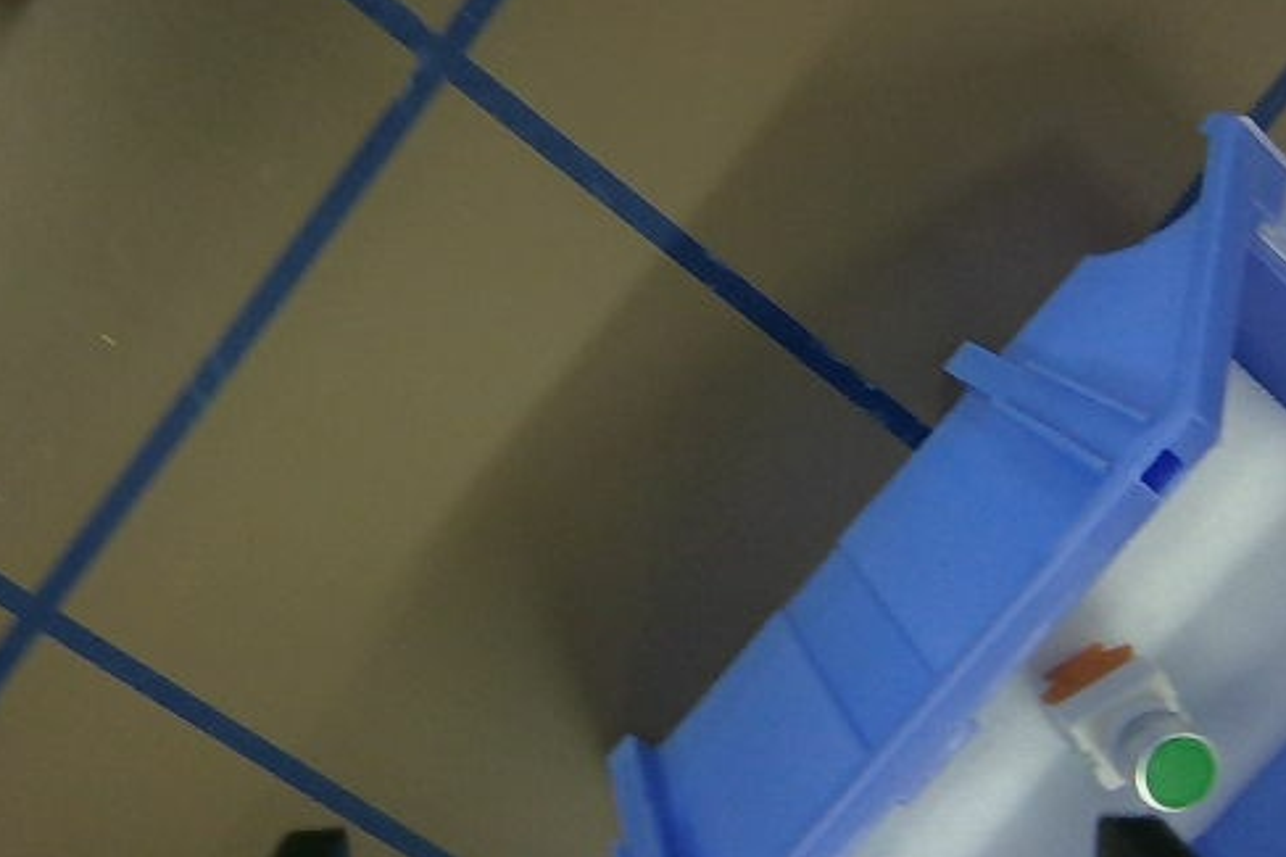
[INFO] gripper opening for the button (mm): 28
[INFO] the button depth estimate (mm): 418
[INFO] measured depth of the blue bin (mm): 323
